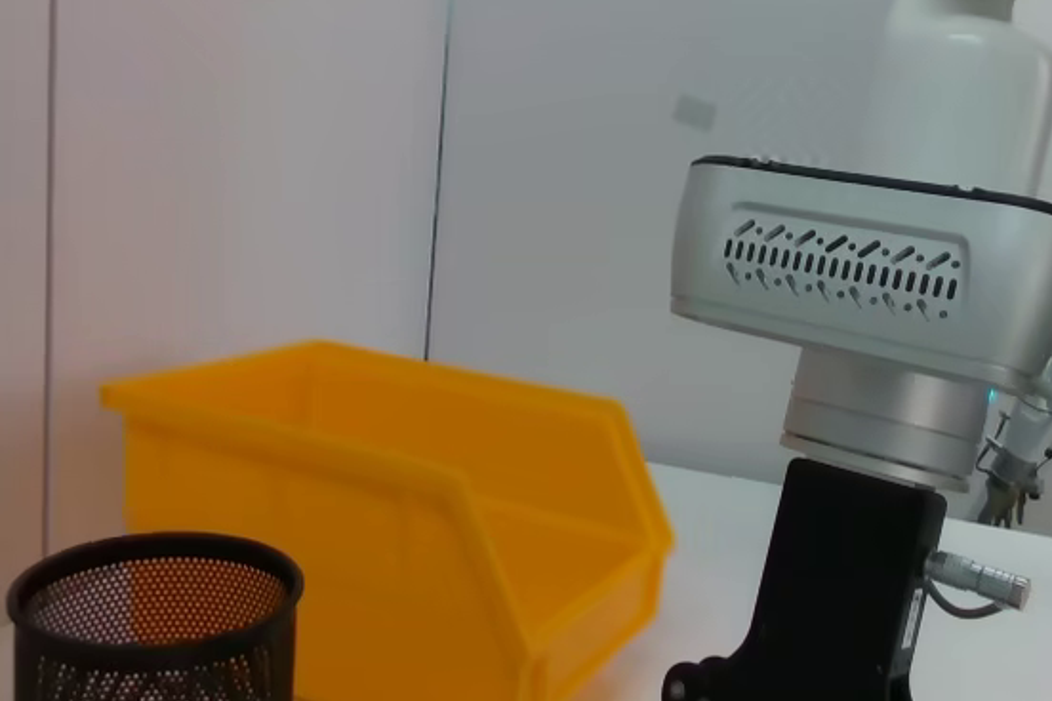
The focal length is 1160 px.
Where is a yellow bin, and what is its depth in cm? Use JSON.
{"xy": [471, 522], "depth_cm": 42.3}
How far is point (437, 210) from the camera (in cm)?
91.0
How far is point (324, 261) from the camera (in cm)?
76.0
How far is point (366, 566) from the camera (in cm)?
45.3
